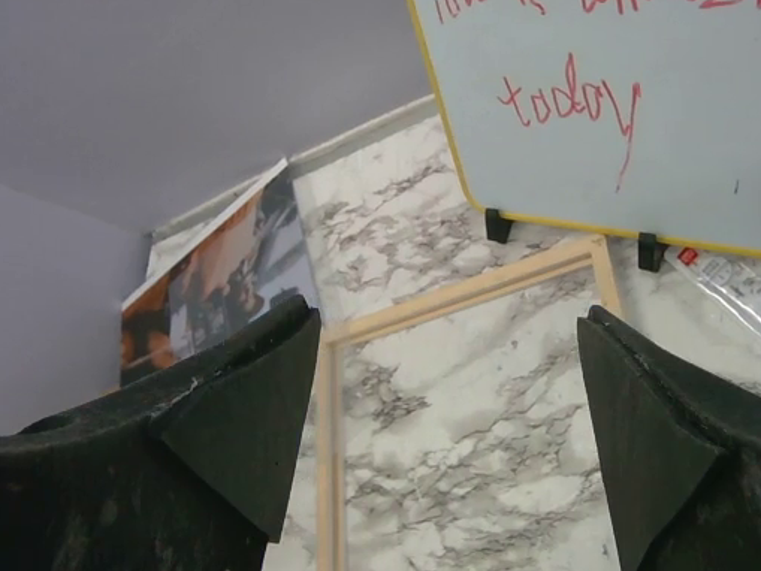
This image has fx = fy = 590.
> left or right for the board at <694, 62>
Right
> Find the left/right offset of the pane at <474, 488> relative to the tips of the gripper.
Right: 1.2 cm
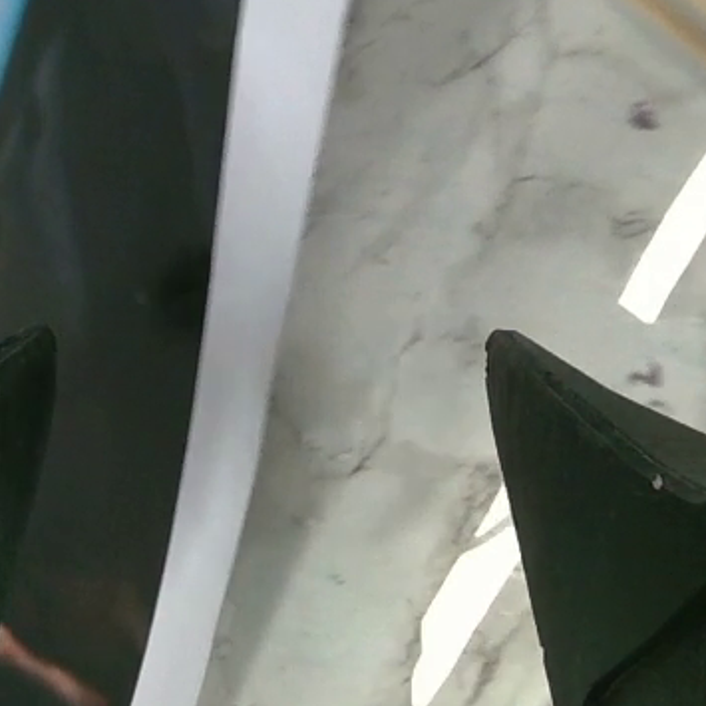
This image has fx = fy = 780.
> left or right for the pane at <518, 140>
Right
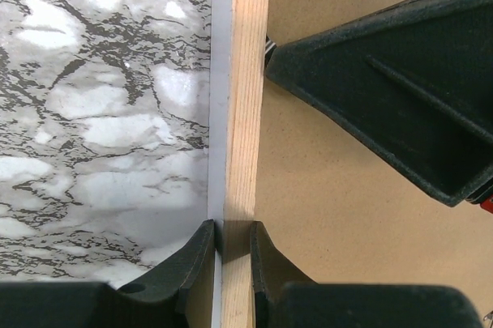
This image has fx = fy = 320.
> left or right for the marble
Left
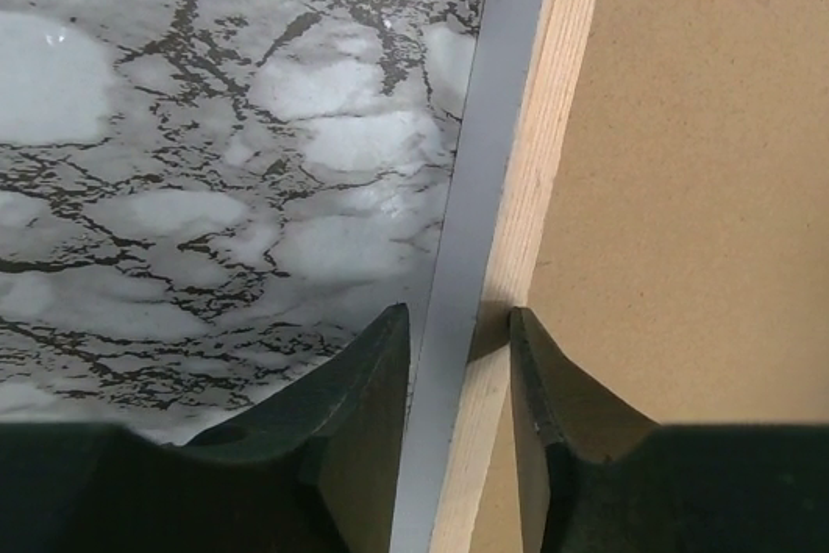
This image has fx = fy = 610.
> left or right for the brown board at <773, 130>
Right
